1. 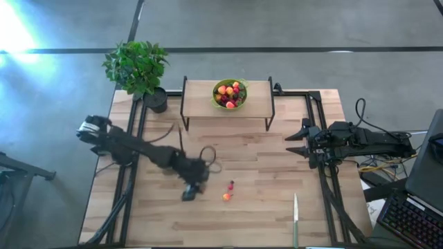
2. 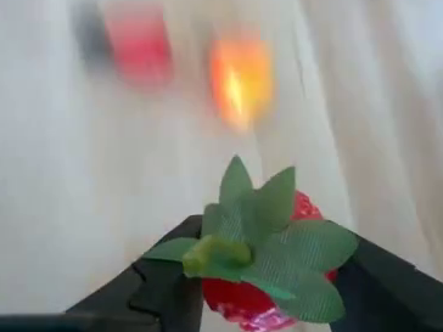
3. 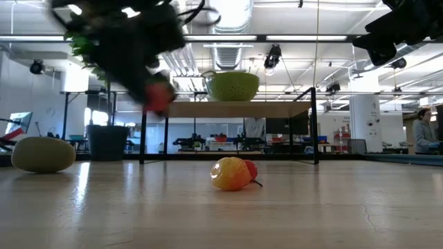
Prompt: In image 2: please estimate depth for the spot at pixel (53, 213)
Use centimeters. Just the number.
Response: 15.1

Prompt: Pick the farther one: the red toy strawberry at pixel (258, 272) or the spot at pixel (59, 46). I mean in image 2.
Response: spot at pixel (59, 46)

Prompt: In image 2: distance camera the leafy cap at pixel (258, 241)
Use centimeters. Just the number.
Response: 8.2

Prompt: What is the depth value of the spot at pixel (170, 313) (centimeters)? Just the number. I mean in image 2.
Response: 6.4

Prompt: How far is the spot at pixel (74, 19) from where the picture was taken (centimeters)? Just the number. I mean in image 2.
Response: 17.4

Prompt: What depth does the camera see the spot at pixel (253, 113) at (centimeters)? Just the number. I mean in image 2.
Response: 18.9

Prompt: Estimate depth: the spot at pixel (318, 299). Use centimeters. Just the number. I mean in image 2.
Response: 7.5

